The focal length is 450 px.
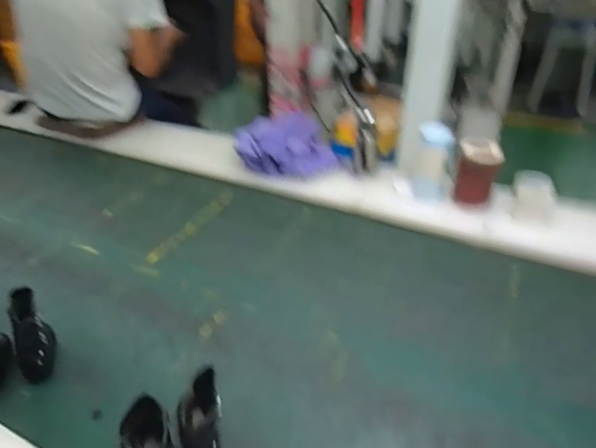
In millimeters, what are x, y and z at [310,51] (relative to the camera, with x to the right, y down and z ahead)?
(43, -587, 1521)

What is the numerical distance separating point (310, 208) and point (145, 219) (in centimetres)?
46.7

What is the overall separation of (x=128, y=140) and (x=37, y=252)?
0.570 metres

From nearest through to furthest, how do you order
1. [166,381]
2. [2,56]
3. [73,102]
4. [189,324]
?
[166,381]
[189,324]
[73,102]
[2,56]

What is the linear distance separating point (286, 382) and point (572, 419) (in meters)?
0.476

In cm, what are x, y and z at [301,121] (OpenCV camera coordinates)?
(1.0, -33.0, 143.3)

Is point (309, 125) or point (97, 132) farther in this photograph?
point (97, 132)

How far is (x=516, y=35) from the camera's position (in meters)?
1.839

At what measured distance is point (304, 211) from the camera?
4.260 feet

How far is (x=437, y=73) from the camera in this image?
3.998 feet

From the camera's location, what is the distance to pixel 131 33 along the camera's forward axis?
5.085 feet

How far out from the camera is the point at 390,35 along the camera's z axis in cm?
151.8

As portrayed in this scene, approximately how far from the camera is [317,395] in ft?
2.513

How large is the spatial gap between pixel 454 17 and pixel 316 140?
1.771ft

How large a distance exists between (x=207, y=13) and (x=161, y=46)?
0.328 metres

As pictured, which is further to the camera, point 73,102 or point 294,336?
point 73,102

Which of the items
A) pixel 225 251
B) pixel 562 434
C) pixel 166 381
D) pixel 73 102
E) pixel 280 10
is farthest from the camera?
pixel 73 102

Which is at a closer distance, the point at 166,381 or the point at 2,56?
the point at 166,381

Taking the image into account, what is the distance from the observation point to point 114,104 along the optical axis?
1.622m

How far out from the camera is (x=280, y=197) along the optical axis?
1.341 metres

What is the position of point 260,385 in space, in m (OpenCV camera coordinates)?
(-0.067, 0.283, 0.786)

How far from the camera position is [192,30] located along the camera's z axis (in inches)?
70.58

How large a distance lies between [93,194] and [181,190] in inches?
10.31
